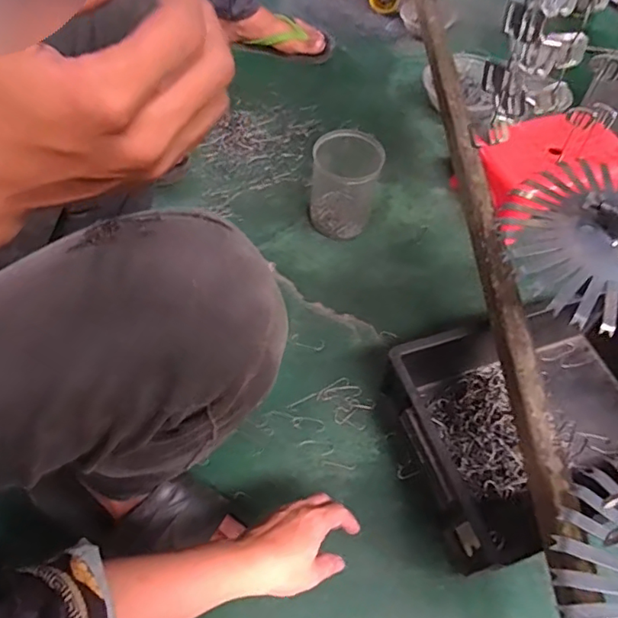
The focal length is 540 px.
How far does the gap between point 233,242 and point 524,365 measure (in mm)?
408

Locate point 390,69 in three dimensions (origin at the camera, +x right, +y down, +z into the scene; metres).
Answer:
(0.169, -0.499, 1.113)

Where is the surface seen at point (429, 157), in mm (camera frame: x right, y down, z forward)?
(219, -274, 970)

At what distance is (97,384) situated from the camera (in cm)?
24.0

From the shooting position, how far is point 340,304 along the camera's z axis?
0.80 m

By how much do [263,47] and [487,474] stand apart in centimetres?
93.6

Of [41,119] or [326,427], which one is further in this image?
[326,427]

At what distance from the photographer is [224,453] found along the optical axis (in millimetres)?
660

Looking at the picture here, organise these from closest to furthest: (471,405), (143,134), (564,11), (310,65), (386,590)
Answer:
(143,134) < (564,11) < (386,590) < (471,405) < (310,65)

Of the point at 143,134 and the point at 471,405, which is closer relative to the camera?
the point at 143,134

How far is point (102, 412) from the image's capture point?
0.25 metres

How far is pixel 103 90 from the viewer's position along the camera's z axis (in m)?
0.20

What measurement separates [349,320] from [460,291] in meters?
0.18

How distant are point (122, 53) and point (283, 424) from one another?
54.3 cm

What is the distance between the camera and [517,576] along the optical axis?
598mm

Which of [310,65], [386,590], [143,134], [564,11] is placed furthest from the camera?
[310,65]

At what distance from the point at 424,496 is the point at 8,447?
1.636 ft

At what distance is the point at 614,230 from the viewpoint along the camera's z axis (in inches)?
18.80

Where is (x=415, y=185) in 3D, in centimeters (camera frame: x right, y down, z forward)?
(18.5, -21.5, 93.0)

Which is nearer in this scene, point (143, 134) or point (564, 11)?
point (143, 134)

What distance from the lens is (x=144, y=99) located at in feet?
0.69

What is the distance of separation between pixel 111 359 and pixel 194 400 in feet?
0.14

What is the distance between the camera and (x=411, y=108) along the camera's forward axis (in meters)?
1.04
